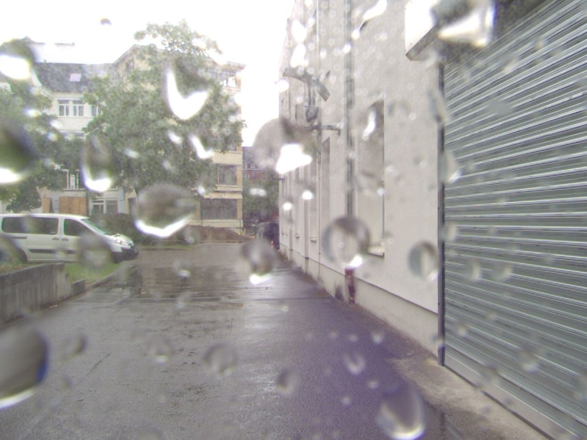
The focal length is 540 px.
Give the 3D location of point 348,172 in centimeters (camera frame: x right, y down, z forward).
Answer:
(105, -85, 1017)

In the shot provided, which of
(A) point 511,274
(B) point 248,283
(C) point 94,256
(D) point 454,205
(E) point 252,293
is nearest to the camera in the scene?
(A) point 511,274

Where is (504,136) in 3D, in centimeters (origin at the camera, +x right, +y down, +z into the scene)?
(172, -66, 438)

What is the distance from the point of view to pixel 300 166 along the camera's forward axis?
58.0 ft

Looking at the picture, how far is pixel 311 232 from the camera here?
49.2ft

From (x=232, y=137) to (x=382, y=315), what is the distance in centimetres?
3262

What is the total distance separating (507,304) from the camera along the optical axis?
170 inches

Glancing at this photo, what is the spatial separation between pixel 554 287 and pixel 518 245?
1.87 feet

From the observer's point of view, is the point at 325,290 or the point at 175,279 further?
the point at 175,279

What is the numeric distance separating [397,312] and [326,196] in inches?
228

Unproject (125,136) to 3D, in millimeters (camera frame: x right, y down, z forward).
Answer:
(-13203, -6349, 42882)

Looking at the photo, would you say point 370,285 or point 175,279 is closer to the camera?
point 370,285

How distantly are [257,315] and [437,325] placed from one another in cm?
396

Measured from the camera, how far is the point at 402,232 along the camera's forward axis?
23.4ft

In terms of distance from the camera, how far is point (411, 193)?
677 centimetres

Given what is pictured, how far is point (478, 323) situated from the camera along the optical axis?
4.86m

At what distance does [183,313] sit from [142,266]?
1069 centimetres

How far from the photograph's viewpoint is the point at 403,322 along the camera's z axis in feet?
23.6

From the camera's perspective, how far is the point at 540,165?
393 cm

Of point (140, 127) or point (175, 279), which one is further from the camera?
point (140, 127)

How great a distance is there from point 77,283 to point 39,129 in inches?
141

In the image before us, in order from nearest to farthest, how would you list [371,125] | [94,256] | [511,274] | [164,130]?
[511,274] < [371,125] < [94,256] < [164,130]

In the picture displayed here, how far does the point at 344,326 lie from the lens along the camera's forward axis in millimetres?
7989
